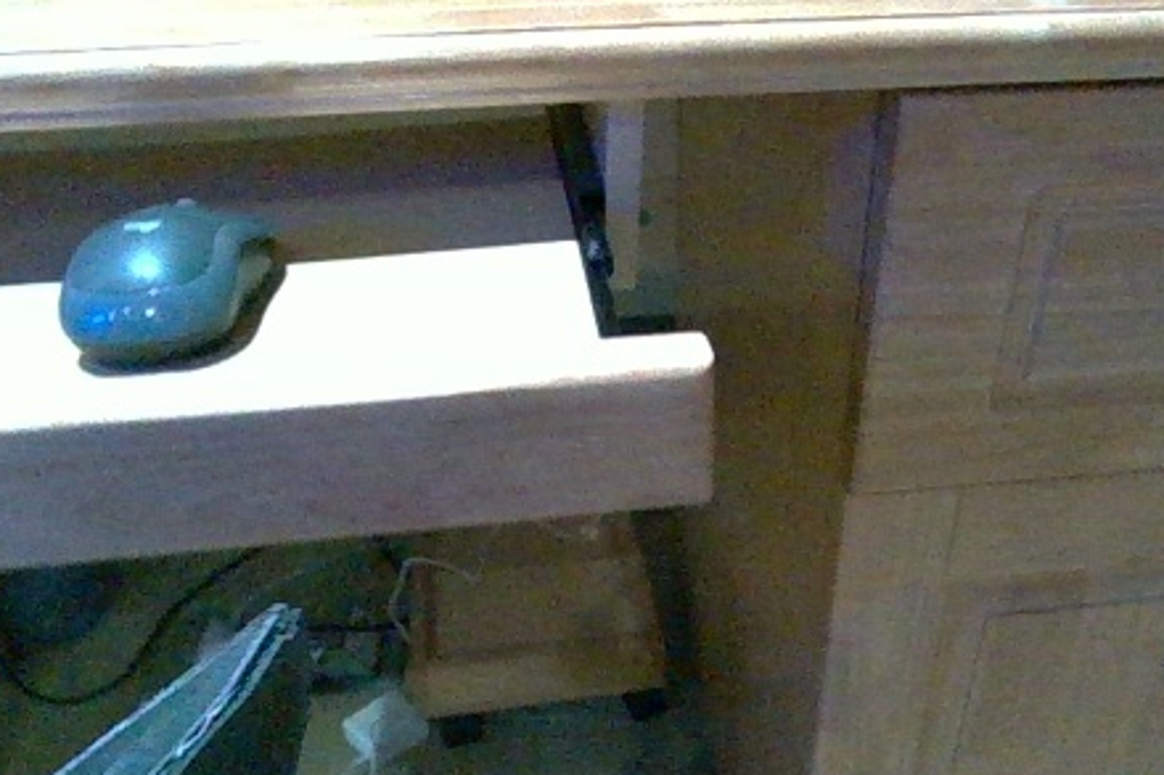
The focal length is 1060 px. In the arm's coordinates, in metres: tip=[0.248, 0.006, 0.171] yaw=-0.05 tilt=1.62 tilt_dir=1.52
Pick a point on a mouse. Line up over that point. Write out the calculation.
Mouse: at (157, 281)
Going straight down, the gripper lands at: (725, 708)
Error right in the picture: about -0.148 m
Error up in the picture: about 0.204 m
Picture right, in the arm's axes = (cos(yaw), sin(yaw)) = (cos(-0.05), sin(-0.05)) = (0.999, -0.050)
Picture up, in the arm's axes = (-sin(yaw), cos(yaw)) = (0.050, 0.999)
Move = error right * picture right + error up * picture up = -0.148 * (0.999, -0.050) + 0.204 * (0.050, 0.999) = (-0.138, 0.211) m
Target = tip + move = (0.248, 0.006) + (-0.138, 0.211) = (0.110, 0.217) m
Distance to move = sqrt((-0.138)^2 + 0.211^2) = 0.252 m
Already lined up (within 0.02 m)? 0.252 >= 0.02, so no
